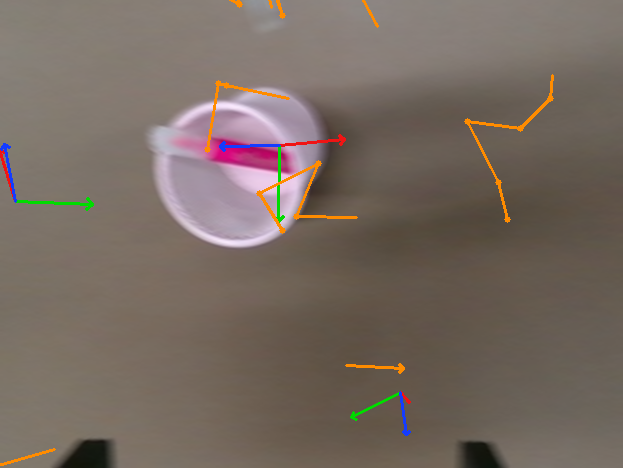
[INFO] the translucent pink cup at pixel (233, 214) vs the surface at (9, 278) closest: The translucent pink cup at pixel (233, 214).
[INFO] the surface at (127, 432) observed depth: 22.3 inches.
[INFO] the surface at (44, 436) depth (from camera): 23.1 inches.
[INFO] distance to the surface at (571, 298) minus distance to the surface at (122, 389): -4.4 inches.
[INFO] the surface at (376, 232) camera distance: 17.5 inches.
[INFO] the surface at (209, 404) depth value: 21.1 inches.
